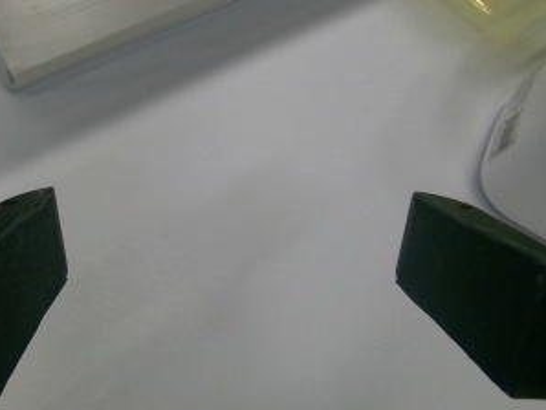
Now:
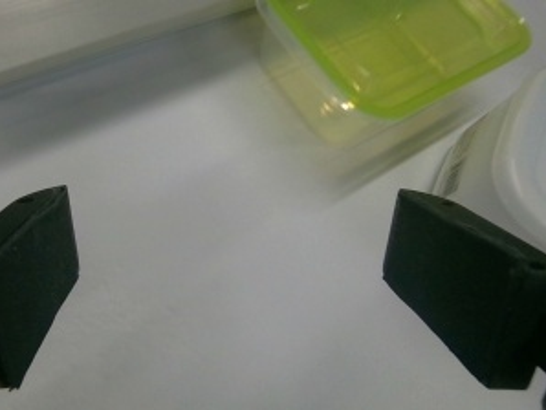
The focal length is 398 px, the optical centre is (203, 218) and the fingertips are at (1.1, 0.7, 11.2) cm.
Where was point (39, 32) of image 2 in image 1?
[79, 22]
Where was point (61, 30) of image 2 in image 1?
[99, 18]
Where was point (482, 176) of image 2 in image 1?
[543, 124]
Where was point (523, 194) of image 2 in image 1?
out of view
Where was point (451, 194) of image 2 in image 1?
[507, 148]
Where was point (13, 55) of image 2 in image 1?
[56, 46]
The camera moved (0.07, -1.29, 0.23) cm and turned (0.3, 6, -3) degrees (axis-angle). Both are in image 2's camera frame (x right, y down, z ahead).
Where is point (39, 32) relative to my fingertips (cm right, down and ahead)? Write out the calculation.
In image 1: (79, 22)
Lens distortion: small
With the camera's turn undone = (79, 22) rotated by (-0.3, -6, 3) degrees = (43, 10)
Shift in y = 10 - 32 = -22 px
Pixels from centre = 10 - 218 = -208 px
Depth = (focal length · move down - pixels from centre · move ahead) / shift = (398 · (-1.29) - (-208) · 0.23) / (-22) = (-513.42 - (-47.84)) / (-22) = -465.58 / (-22) = 21.2 cm
Right of the camera ≈ -8.8 cm
Down from the camera ≈ -10.0 cm
From the fingertips = (right, down, depth) - fingertips = (-8.8, -10.0, 21.2) - (1.1, 0.7, 11.2) = (-9.9, -10.7, 10.0) cm
Would closing now pinch that exact spot? no
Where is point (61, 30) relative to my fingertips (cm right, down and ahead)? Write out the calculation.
In image 1: (99, 18)
Lens distortion: small
With the camera's turn undone = (99, 18) rotated by (-0.3, -6, 3) degrees = (64, 8)
Shift in y = 8 - 30 = -22 px
Pixels from centre = 8 - 218 = -210 px
Depth = (focal length · move down - pixels from centre · move ahead) / shift = (398 · (-1.29) - (-210) · 0.23) / (-22) = (-513.42 - (-48.3)) / (-22) = -465.12 / (-22) = 21.1 cm
Right of the camera ≈ -7.6 cm
Down from the camera ≈ -10.1 cm
From the fingertips = (right, down, depth) - fingertips = (-7.6, -10.1, 21.1) - (1.1, 0.7, 11.2) = (-8.7, -10.8, 9.9) cm
Would closing now pinch that exact spot? no
